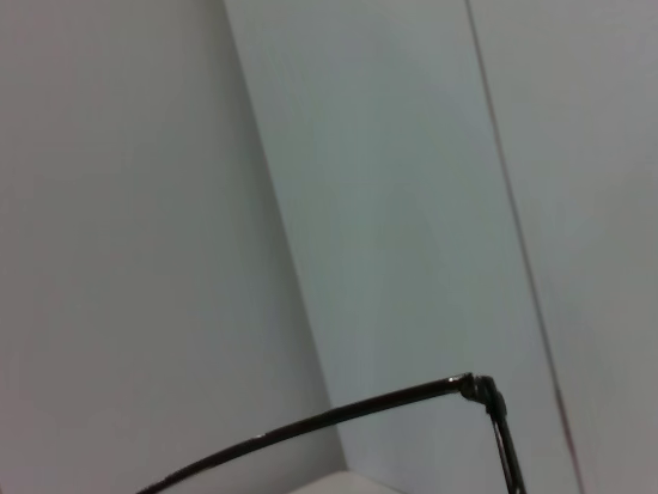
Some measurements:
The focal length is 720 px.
which nearer point (352, 89) or point (534, 451) = point (534, 451)
point (491, 461) depth from viewpoint = 67.8 cm
distance camera to point (221, 403) = 87.4 cm
farther of point (608, 451) and point (242, 341) = point (242, 341)
